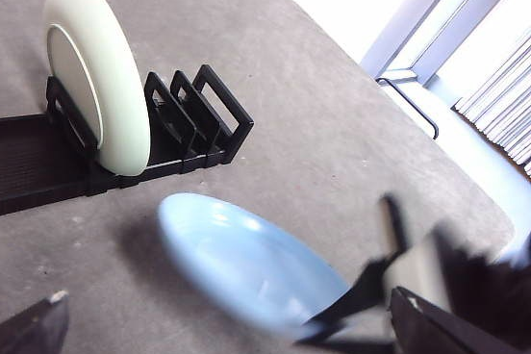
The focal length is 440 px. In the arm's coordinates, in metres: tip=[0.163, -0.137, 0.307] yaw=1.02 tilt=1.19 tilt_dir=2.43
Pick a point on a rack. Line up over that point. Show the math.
Rack: at (12, 160)
Spot straight below the gripper: below the image
Gap right in the image ≈ -0.148 m
Gap up in the image ≈ 0.301 m
Image right, in the arm's axes = (cos(yaw), sin(yaw)) = (cos(1.02), sin(1.02)) = (0.523, 0.852)
Image up, in the arm's axes = (-sin(yaw), cos(yaw)) = (-0.852, 0.523)
Move = gap right × image right + gap up × image up = -0.148 × (0.523, 0.852) + 0.301 × (-0.852, 0.523) = (-0.334, 0.031) m
New position = tip + move = (0.163, -0.137) + (-0.334, 0.031) = (-0.171, -0.106) m
Length of the move = √((-0.334)² + 0.031²) = 0.335 m
Lined up before the move (within 0.02 m)? 0.335 ≥ 0.02, so no
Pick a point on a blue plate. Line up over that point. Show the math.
Blue plate: at (241, 261)
Spot straight below the gripper: below the image
Gap right in the image ≈ 0.100 m
Gap up in the image ≈ 0.206 m
Image right, in the arm's axes = (cos(yaw), sin(yaw)) = (cos(1.02), sin(1.02)) = (0.523, 0.852)
Image up, in the arm's axes = (-sin(yaw), cos(yaw)) = (-0.852, 0.523)
Move = gap right × image right + gap up × image up = 0.100 × (0.523, 0.852) + 0.206 × (-0.852, 0.523) = (-0.123, 0.193) m
New position = tip + move = (0.163, -0.137) + (-0.123, 0.193) = (0.040, 0.056) m
Length of the move = √((-0.123)² + 0.193²) = 0.229 m
Lined up before the move (within 0.02 m)? 0.229 ≥ 0.02, so no
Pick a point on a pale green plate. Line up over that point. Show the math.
Pale green plate: at (97, 72)
Spot straight below the gripper: below the image
Gap right in the image ≈ -0.077 m
Gap up in the image ≈ 0.267 m
Image right, in the arm's axes = (cos(yaw), sin(yaw)) = (cos(1.02), sin(1.02)) = (0.523, 0.852)
Image up, in the arm's axes = (-sin(yaw), cos(yaw)) = (-0.852, 0.523)
Move = gap right × image right + gap up × image up = -0.077 × (0.523, 0.852) + 0.267 × (-0.852, 0.523) = (-0.268, 0.074) m
New position = tip + move = (0.163, -0.137) + (-0.268, 0.074) = (-0.105, -0.063) m
Length of the move = √((-0.268)² + 0.074²) = 0.278 m
Lined up before the move (within 0.02 m)? 0.278 ≥ 0.02, so no
